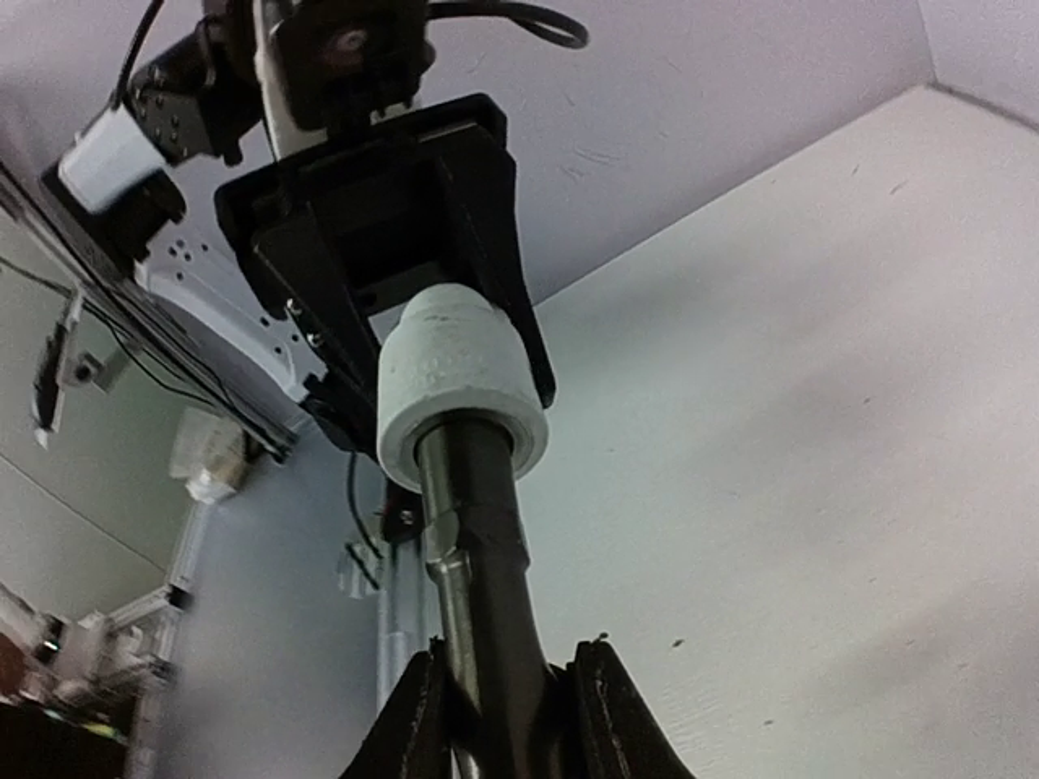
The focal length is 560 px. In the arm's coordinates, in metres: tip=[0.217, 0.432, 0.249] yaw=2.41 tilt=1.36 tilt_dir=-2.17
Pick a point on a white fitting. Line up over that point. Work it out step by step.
White fitting: pixel (452, 356)
Spot straight below the gripper: (520, 669)
Gap right in the picture ~ 0.003 m
Gap up in the picture ~ 0.056 m
Picture right, in the arm's axes = (cos(yaw), sin(yaw)) = (cos(2.41), sin(2.41)) = (-0.744, 0.668)
Picture up, in the arm's axes = (-sin(yaw), cos(yaw)) = (-0.668, -0.744)
Move = gap right * picture right + gap up * picture up = 0.003 * (-0.744, 0.668) + 0.056 * (-0.668, -0.744) = (-0.040, -0.040) m
Target = tip + move = (0.217, 0.432) + (-0.040, -0.040) = (0.177, 0.392) m
Length of the move = sqrt((-0.040)**2 + (-0.040)**2) = 0.057 m
Lined up before the move (within 0.02 m)? 0.057 >= 0.02, so no
